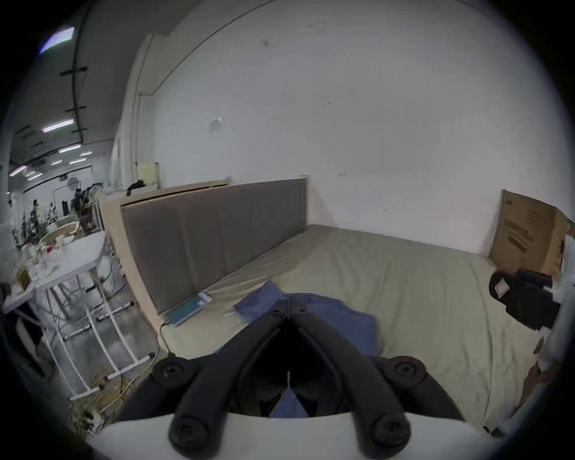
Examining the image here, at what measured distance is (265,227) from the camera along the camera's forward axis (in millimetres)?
842

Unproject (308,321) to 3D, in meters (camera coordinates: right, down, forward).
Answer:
(0.011, 0.048, 0.082)

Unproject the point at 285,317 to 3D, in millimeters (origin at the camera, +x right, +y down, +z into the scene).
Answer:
(-1, 49, 88)

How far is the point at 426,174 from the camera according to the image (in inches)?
31.97

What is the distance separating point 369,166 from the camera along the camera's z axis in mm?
998

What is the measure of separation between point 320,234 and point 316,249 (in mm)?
234

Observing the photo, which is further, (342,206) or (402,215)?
(342,206)

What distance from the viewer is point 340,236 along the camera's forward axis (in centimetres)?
106.0

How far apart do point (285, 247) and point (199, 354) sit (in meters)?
0.674

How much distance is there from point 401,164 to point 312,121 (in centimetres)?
69.8

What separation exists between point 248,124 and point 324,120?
71.8cm

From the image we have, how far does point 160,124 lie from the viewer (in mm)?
2205

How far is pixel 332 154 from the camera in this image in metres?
1.097

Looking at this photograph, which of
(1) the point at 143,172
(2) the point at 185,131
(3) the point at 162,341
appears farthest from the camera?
(1) the point at 143,172

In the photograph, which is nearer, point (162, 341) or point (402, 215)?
point (162, 341)

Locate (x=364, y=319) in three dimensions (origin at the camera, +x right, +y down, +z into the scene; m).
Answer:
(0.223, 0.260, 0.422)

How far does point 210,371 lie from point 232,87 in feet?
6.728

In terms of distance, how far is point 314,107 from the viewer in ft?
3.390

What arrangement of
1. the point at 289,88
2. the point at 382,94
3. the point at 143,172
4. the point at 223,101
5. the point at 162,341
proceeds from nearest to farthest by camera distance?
the point at 162,341 → the point at 382,94 → the point at 289,88 → the point at 223,101 → the point at 143,172

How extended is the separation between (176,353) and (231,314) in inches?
8.19

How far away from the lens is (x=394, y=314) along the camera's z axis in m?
0.421

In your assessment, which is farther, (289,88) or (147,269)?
(289,88)

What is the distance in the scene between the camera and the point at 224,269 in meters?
0.647
